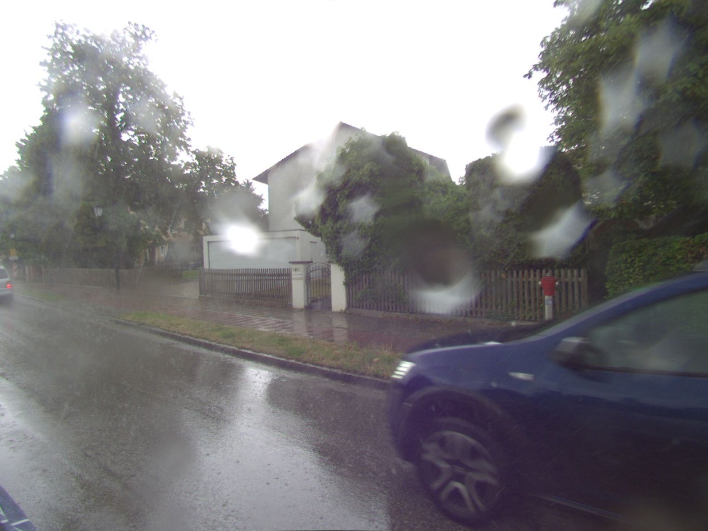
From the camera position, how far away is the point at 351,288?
11.3m

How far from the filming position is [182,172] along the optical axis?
2791 cm

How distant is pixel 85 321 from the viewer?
12714mm

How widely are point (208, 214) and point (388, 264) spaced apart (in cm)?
1962

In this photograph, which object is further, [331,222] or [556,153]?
[331,222]

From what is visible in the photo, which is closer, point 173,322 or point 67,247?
point 173,322

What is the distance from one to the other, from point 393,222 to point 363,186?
1.27 m

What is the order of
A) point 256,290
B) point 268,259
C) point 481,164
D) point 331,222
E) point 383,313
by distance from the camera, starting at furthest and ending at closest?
1. point 268,259
2. point 256,290
3. point 331,222
4. point 383,313
5. point 481,164

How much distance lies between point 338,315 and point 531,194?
540cm

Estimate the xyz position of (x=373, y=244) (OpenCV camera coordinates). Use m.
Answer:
(0.46, -0.48, 10.66)

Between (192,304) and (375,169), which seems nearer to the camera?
(375,169)

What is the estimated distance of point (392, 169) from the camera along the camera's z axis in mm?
11085

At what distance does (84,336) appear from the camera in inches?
372

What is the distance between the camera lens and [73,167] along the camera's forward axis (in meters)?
25.0

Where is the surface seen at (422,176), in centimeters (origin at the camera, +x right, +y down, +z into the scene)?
(177, -225, 1159)

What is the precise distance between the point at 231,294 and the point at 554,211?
10495 millimetres

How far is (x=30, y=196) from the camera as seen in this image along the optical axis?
30.1 meters

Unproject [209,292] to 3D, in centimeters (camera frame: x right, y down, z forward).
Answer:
(-528, 96, 1599)

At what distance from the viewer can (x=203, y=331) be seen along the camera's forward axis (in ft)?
31.0

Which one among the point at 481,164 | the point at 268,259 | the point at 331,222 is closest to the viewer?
the point at 481,164

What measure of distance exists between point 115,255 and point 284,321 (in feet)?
69.2

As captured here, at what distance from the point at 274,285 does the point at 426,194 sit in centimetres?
528

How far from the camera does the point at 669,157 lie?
8.06 meters
